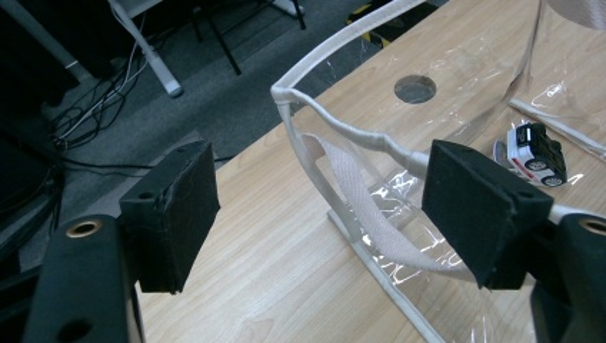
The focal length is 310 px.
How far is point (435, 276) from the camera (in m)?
0.270
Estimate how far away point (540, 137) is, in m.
0.279
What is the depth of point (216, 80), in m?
1.494
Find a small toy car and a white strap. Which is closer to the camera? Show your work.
Small toy car: at (538, 153), depth ≈ 26.9 cm
White strap: at (372, 215), depth ≈ 18.1 cm
Comparison: 18.1 < 26.9
Closer: white strap
